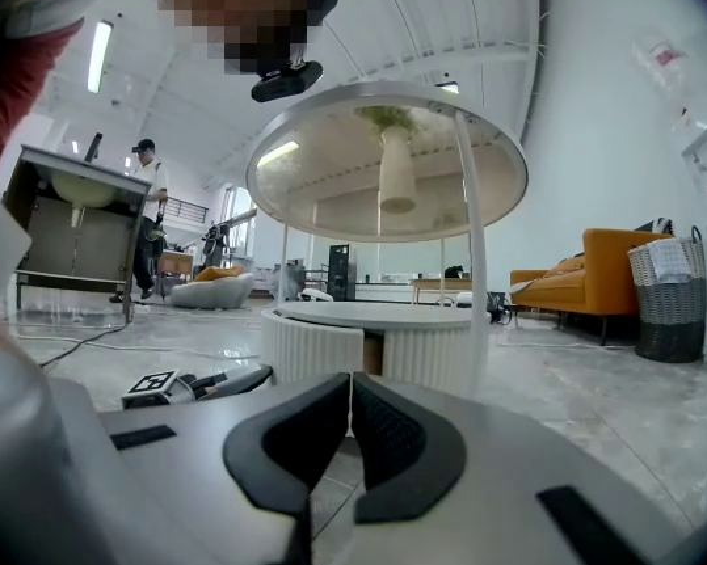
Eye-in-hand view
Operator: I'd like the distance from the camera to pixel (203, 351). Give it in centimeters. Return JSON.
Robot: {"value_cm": 61}
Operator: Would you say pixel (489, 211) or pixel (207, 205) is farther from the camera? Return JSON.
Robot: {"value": "pixel (207, 205)"}
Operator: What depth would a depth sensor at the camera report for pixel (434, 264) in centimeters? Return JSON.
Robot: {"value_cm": 333}
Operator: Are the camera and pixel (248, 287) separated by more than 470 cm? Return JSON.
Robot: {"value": false}
